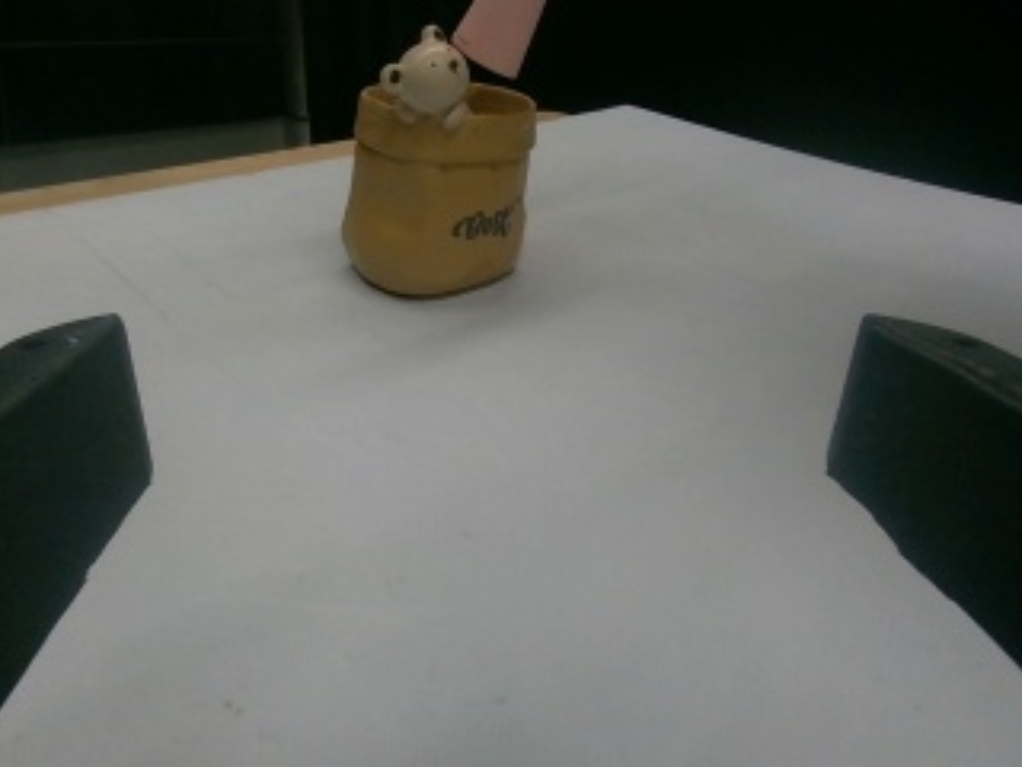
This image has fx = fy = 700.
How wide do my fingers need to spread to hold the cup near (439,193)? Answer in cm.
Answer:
7.3
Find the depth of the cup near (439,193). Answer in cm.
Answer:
27.9
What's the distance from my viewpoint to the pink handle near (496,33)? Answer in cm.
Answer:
25.6
